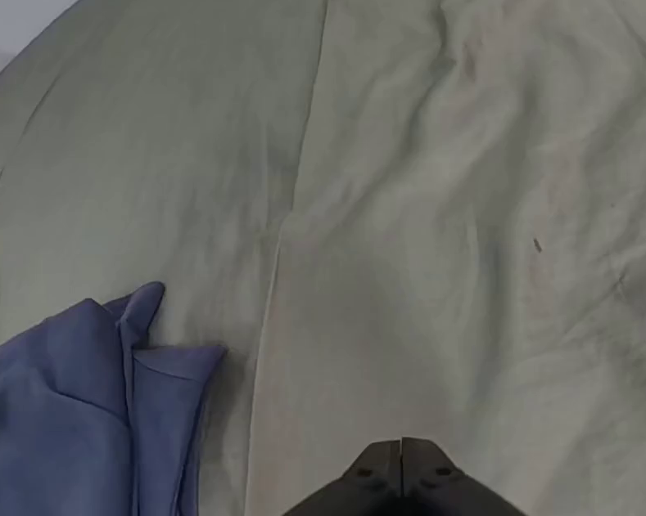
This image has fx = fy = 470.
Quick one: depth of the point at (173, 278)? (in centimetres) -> Around 28.3 cm
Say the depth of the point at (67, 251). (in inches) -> Around 14.2 in
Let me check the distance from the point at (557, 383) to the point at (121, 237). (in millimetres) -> Around 300 mm
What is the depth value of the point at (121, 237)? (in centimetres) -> Around 32.9 cm
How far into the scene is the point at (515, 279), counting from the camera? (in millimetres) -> Around 190 mm
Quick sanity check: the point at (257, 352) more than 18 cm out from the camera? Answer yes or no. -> Yes
